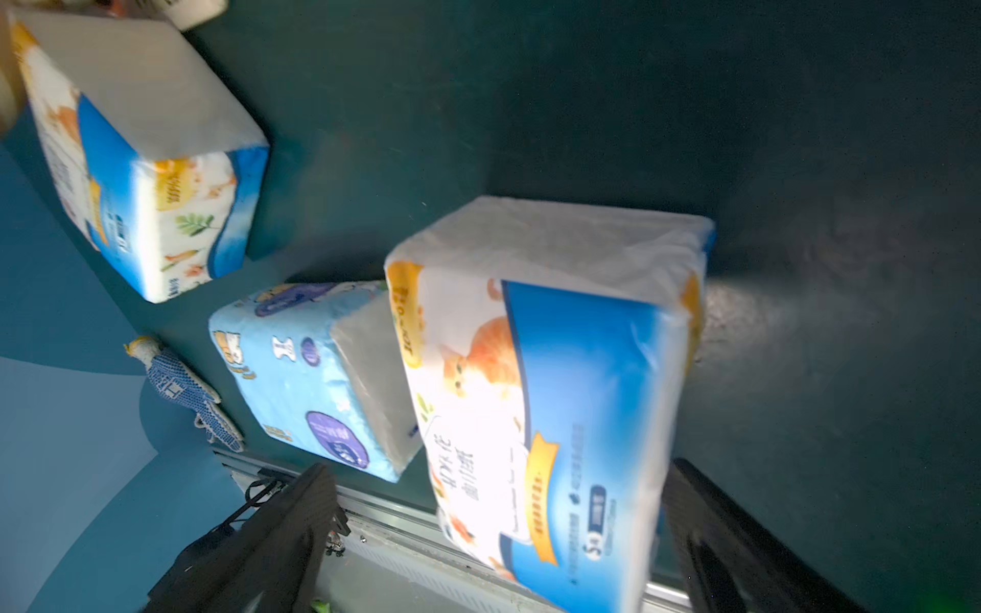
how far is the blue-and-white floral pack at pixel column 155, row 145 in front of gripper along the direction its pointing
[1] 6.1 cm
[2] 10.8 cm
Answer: [2]
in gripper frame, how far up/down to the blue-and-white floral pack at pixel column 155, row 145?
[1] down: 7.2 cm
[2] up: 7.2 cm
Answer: [2]
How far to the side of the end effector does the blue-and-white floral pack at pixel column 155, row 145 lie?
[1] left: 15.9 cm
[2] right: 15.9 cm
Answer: [1]
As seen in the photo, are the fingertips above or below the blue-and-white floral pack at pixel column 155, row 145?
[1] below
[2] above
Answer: [1]
